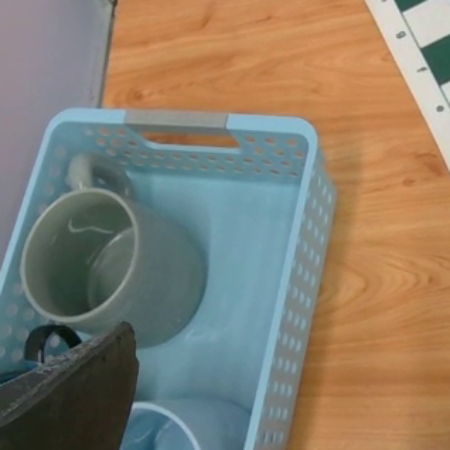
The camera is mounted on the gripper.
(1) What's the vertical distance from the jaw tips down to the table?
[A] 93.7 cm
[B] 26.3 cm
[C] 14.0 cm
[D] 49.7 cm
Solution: B
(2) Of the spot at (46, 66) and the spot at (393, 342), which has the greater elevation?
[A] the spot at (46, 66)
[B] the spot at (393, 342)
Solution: A
